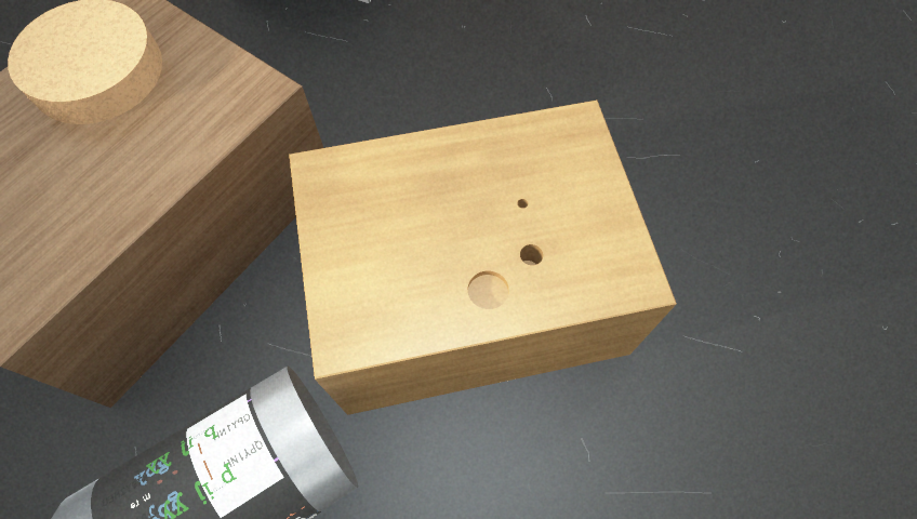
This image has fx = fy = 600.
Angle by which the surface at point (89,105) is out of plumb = 0 degrees
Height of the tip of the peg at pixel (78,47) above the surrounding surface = 0.5 inches
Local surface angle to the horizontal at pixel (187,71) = 0 degrees
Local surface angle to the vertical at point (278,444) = 81 degrees
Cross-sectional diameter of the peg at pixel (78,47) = 2.1 inches
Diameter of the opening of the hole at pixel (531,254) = 0.3 inches
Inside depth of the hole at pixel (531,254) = 0.6 inches
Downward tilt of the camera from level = 65 degrees
